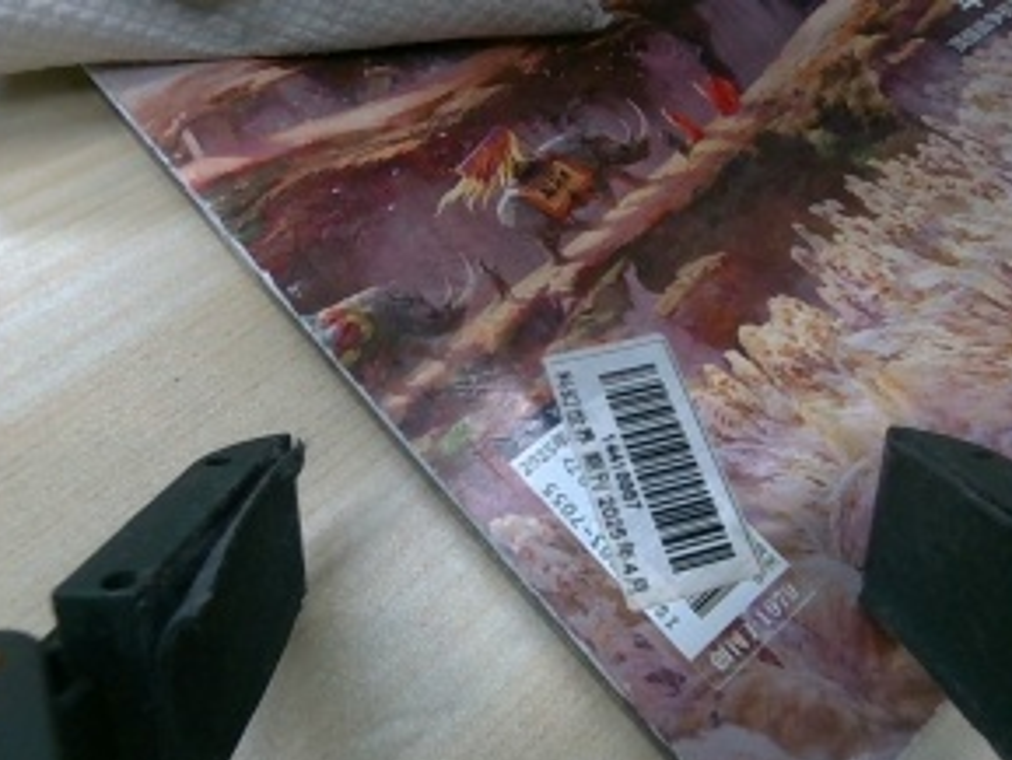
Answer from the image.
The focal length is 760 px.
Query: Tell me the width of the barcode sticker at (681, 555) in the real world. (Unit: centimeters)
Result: About 1.8 centimeters, judging by the image.
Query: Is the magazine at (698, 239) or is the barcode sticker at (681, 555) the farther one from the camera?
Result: Looks like the magazine.
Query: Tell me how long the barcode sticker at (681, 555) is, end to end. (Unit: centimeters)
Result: About 3.9 centimeters, I think.
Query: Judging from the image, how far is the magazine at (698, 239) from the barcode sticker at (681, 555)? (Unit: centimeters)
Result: About 5.5 centimeters, straight-line.
